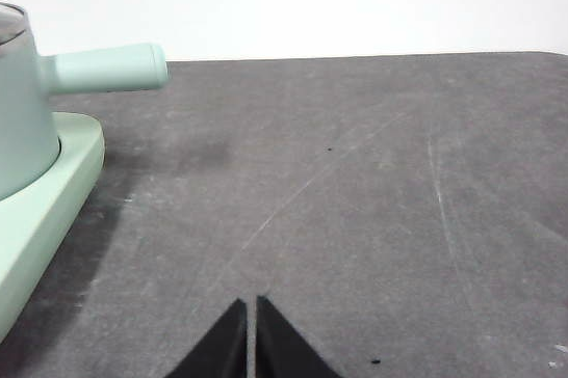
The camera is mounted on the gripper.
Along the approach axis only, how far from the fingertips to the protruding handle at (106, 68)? 22.3 centimetres
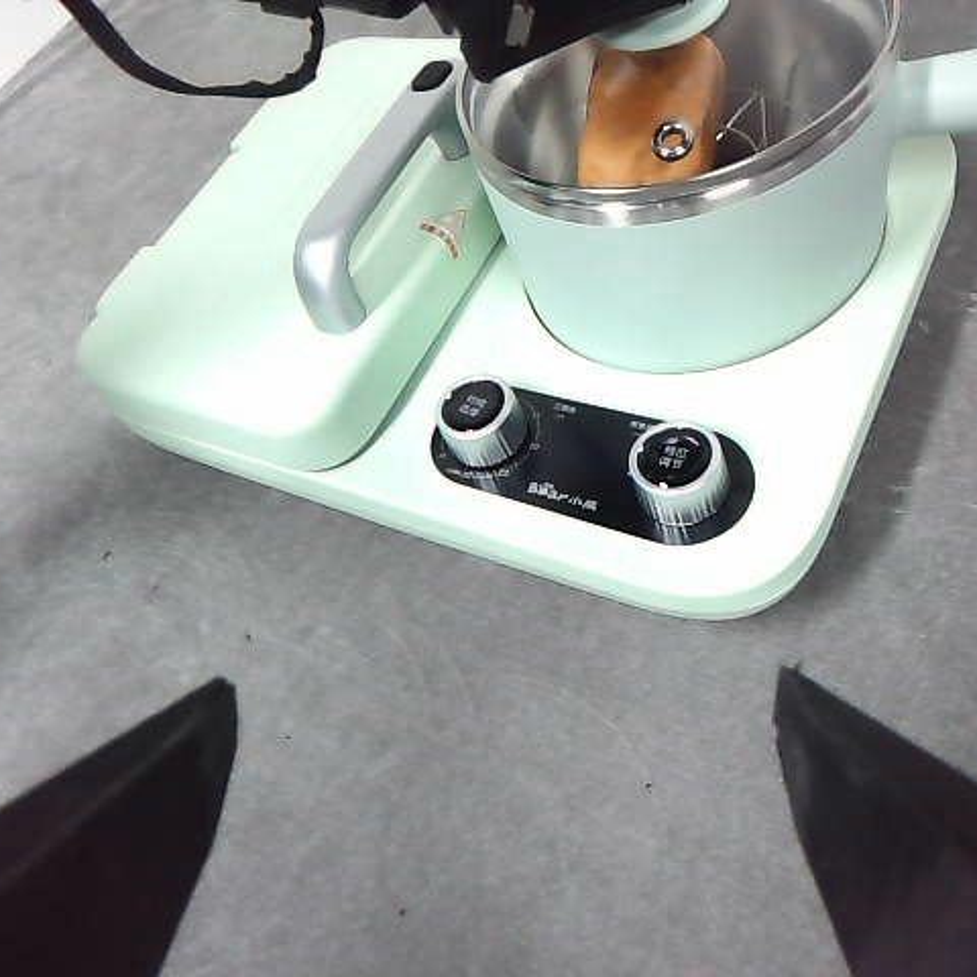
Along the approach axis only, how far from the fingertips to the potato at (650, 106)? 25.1 centimetres
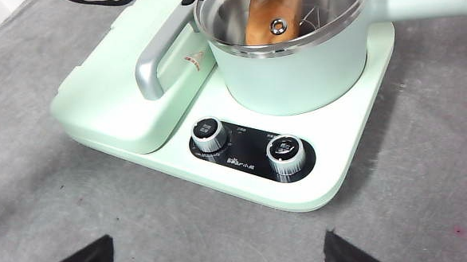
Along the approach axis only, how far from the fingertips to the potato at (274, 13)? 24.7 centimetres
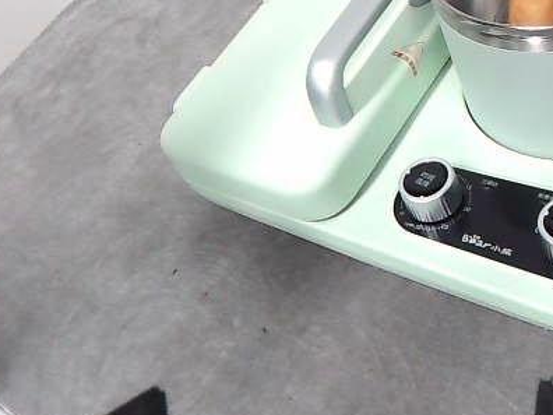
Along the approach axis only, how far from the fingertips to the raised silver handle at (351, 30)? 29.5 centimetres
